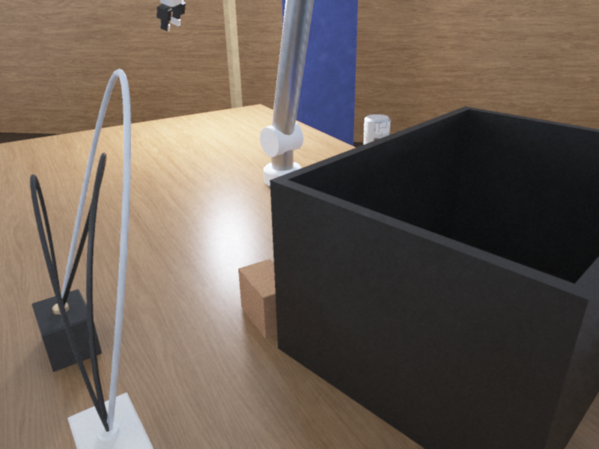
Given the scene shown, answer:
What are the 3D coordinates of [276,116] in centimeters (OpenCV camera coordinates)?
(-4.5, -21.5, 98.9)

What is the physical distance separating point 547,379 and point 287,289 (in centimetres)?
27.4

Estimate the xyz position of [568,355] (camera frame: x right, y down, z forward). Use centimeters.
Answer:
(18.2, 8.9, 33.8)

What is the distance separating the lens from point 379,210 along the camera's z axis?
2.131ft

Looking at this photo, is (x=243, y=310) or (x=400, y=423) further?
(x=243, y=310)

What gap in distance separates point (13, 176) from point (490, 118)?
1025mm

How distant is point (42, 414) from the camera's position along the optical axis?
0.523 m

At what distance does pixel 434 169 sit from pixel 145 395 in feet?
1.589

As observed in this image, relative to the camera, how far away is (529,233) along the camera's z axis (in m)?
0.738

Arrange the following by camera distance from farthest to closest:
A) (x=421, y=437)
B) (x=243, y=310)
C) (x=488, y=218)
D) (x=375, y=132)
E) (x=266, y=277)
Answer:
(x=375, y=132) → (x=488, y=218) → (x=243, y=310) → (x=266, y=277) → (x=421, y=437)

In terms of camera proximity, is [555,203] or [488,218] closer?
[555,203]

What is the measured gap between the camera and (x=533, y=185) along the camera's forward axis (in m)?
0.709

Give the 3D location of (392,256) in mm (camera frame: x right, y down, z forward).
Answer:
(79, 27, 421)

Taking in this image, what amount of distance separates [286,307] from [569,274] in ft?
1.416

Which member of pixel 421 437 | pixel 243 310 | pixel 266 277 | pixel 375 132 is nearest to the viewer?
pixel 421 437

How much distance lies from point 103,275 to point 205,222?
0.216 m

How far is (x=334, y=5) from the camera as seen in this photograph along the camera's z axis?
7.068ft

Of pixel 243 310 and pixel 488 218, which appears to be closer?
pixel 243 310

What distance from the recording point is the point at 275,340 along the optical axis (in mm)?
622

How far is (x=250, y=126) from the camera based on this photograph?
147.0 centimetres

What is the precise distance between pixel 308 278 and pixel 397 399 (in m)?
0.146

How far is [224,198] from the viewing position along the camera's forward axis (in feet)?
3.315

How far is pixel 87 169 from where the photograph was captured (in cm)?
54.9
